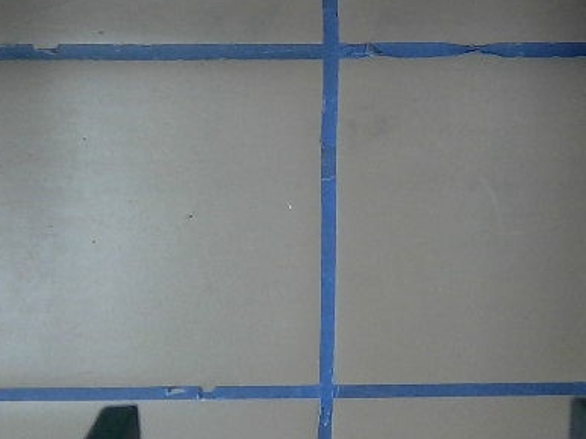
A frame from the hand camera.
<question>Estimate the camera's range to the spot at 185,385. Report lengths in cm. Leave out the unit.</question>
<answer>50.9</answer>
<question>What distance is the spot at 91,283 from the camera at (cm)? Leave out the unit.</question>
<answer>48.7</answer>
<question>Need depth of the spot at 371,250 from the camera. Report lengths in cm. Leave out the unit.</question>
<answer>48.2</answer>
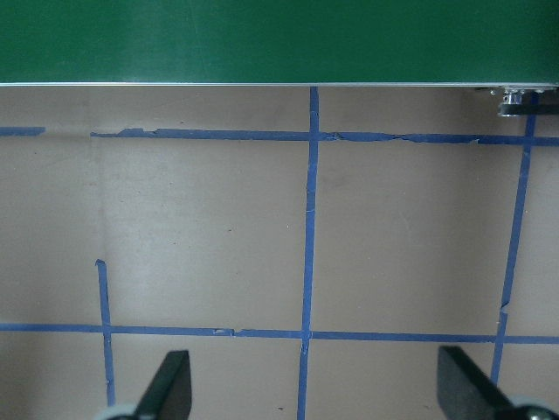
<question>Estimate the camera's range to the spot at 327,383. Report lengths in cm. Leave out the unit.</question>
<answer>51.0</answer>
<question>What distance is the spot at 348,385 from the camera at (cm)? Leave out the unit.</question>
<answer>51.0</answer>
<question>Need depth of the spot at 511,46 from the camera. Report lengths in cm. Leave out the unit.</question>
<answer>36.1</answer>
